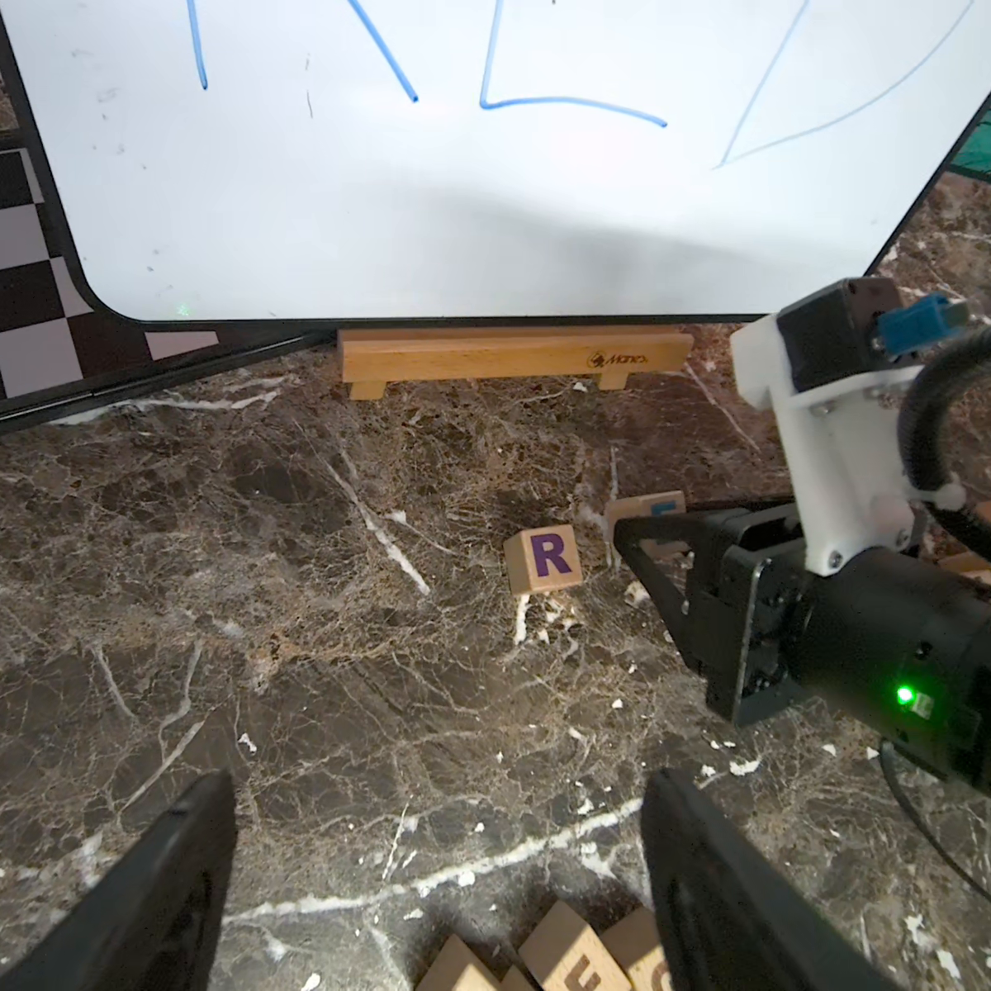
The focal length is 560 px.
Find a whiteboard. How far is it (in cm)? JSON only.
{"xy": [309, 159], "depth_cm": 21.9}
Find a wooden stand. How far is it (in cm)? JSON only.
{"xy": [474, 353], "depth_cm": 27.3}
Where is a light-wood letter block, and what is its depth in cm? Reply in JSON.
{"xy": [540, 552], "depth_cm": 28.3}
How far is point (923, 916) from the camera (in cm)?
30.3
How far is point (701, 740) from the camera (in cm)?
30.4
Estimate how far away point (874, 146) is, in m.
0.268
